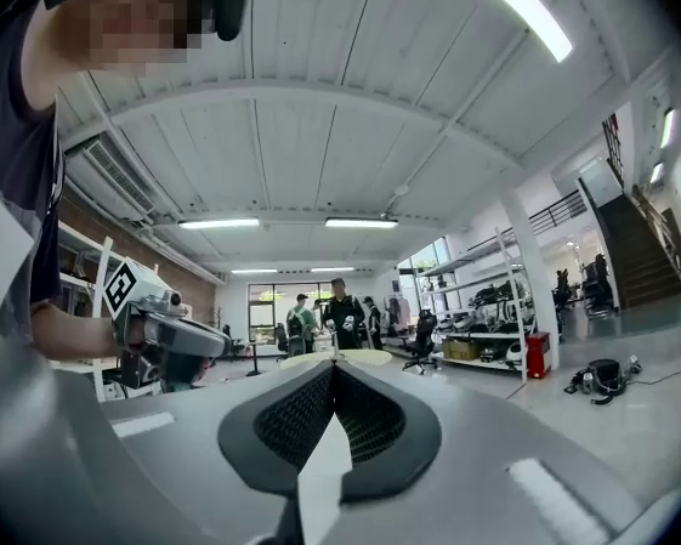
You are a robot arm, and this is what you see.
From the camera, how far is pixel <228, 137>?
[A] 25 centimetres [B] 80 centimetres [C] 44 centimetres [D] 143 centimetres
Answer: [D]
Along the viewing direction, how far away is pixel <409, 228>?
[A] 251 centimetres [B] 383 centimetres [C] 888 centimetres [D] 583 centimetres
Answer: [B]
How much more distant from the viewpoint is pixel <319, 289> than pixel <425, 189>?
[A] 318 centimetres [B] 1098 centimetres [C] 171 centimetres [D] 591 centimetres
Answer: [A]
